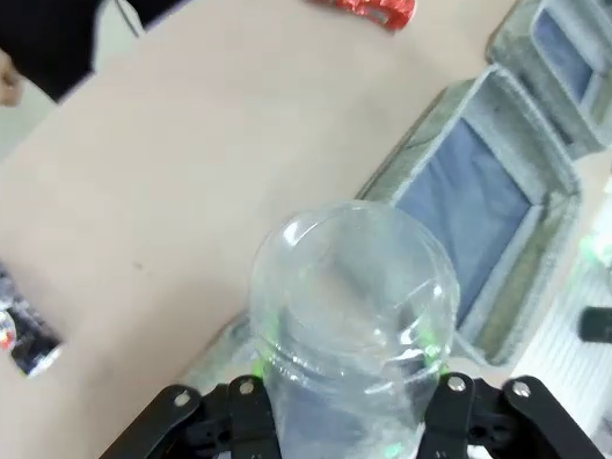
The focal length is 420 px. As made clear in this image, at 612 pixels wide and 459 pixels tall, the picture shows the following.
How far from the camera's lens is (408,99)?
47.1 cm

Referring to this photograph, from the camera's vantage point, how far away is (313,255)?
0.384 feet

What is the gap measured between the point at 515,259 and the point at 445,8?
35.5cm

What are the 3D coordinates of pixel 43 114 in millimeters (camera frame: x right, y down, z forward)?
(-812, -352, 1089)

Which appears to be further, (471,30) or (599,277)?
(599,277)

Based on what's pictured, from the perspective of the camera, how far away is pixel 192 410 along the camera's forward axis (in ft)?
0.324

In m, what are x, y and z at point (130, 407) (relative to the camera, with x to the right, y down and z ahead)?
(-0.166, 0.167, 0.349)

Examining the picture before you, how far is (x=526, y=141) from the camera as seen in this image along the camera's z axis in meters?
0.479

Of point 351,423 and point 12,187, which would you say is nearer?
point 351,423

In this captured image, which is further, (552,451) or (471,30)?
(471,30)

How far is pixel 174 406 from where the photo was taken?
0.100 metres

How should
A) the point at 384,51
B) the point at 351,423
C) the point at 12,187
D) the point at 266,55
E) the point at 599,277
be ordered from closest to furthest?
1. the point at 351,423
2. the point at 12,187
3. the point at 266,55
4. the point at 384,51
5. the point at 599,277

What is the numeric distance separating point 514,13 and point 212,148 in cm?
48.3

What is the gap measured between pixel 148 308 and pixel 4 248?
15.4cm

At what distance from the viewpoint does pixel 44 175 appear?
0.340 meters

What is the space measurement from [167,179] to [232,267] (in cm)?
10.3

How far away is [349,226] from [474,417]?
0.213ft

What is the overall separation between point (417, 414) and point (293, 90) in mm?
378

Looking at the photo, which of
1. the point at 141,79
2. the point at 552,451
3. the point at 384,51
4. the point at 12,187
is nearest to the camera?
the point at 552,451

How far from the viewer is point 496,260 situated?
48.5cm

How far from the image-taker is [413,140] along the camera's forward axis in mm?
427

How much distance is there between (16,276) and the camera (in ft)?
1.066

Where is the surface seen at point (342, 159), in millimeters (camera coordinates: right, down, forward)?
(38, -73, 436)
